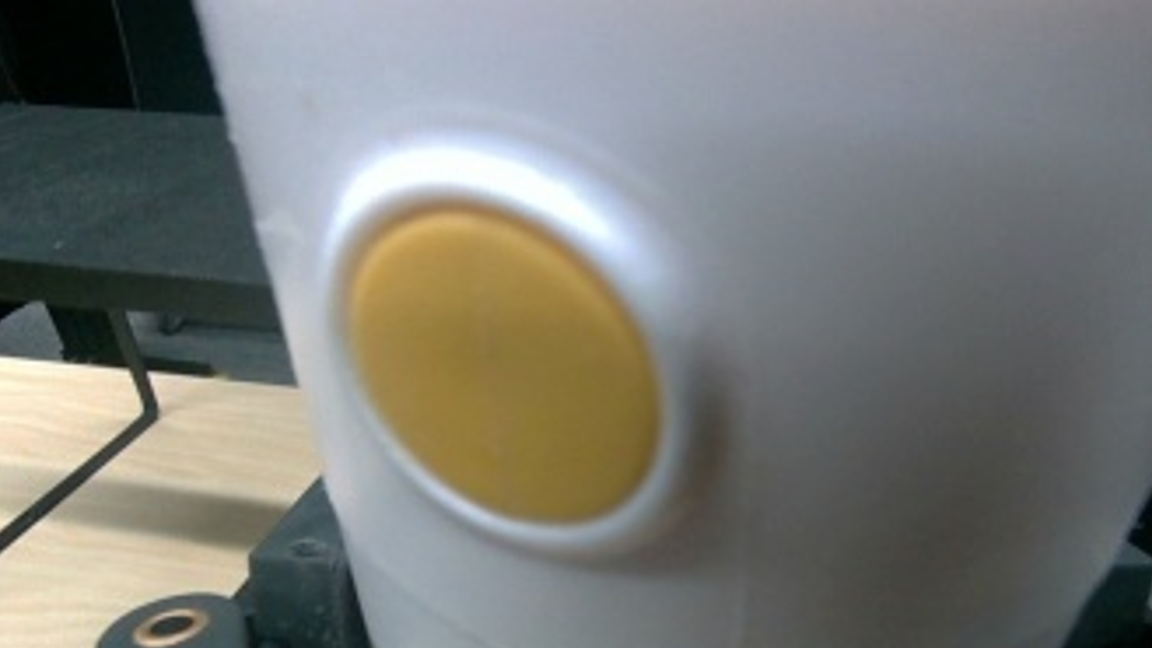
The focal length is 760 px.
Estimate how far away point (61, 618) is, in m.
0.391
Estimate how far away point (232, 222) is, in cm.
27.6
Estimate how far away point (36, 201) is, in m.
0.293
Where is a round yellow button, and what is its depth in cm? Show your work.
Location: (498, 348)
Opposite edges: (378, 238), (633, 493)
Span in pixels = √((633 − 378)² + (493 − 238)²) = 361 px
Actual span ≈ 2.1 cm
Depth = focal length × actual span ÷ span in pixels = 760 × 2.1 ÷ 361 = 4.4 cm
